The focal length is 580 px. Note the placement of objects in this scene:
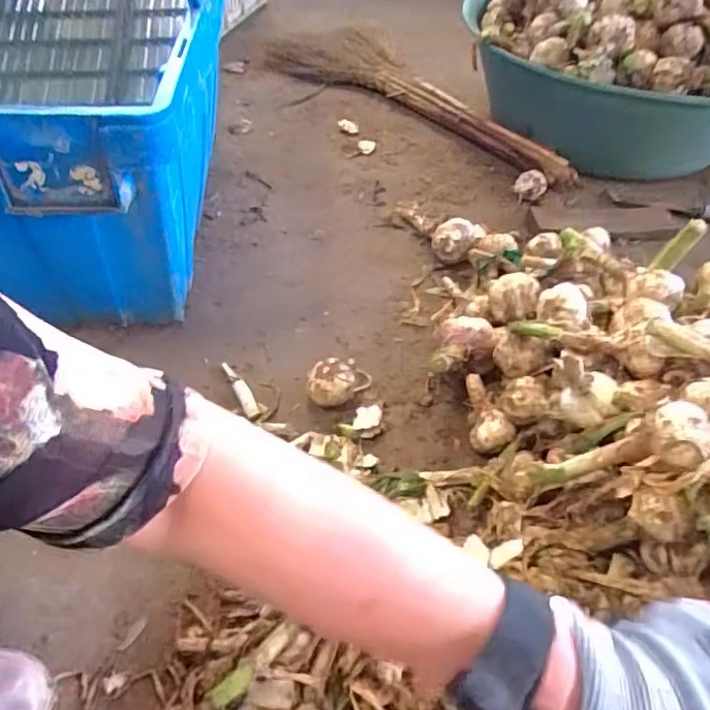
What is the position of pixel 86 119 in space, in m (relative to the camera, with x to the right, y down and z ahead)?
(-0.212, -0.186, 0.440)

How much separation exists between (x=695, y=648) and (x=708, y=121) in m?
0.83

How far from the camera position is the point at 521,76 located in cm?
87.6

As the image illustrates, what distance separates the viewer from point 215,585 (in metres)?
0.51

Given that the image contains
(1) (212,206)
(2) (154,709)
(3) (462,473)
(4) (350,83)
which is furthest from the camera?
(4) (350,83)

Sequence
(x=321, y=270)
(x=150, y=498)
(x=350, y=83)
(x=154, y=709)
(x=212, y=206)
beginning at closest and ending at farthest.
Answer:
(x=150, y=498), (x=154, y=709), (x=321, y=270), (x=212, y=206), (x=350, y=83)

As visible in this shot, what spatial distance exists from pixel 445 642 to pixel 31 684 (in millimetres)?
352

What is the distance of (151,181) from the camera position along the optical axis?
0.51 m

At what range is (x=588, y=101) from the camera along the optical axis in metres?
0.85

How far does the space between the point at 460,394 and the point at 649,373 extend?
0.19m

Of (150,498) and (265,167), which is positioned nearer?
(150,498)

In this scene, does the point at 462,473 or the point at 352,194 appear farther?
the point at 352,194

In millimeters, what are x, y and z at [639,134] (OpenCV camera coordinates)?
(429, -335, 893)

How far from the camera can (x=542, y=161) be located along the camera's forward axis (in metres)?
0.94

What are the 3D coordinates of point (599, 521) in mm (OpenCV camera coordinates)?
(197, 134, 489)

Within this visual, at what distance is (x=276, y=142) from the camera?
993mm

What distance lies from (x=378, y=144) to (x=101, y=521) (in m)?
0.93

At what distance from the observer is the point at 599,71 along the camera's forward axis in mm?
799

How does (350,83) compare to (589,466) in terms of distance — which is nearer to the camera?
(589,466)

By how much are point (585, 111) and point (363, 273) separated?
42.9cm

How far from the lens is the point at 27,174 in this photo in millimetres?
475

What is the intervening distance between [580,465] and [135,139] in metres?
0.44

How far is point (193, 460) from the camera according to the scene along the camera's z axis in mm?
236
